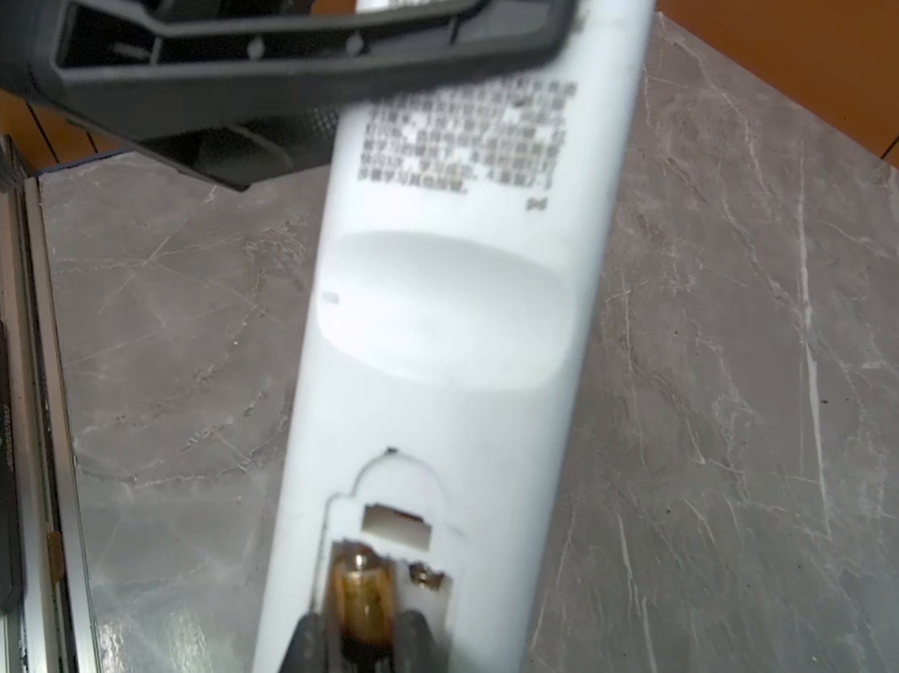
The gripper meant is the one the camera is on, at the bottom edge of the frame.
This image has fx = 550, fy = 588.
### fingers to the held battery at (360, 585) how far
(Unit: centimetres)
1.3 cm.

